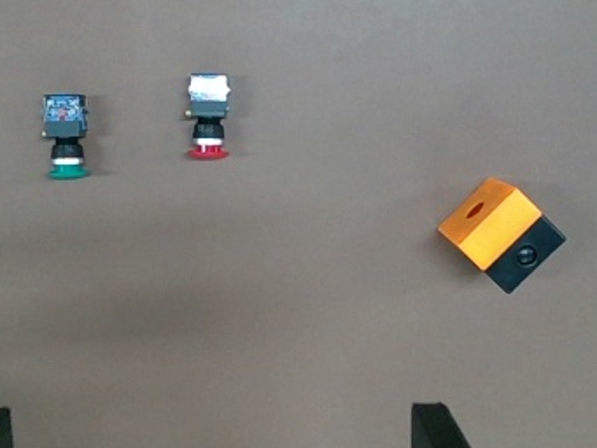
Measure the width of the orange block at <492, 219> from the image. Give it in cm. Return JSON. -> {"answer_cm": 7.1}
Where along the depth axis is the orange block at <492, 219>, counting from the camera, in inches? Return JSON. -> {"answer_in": 23.0}
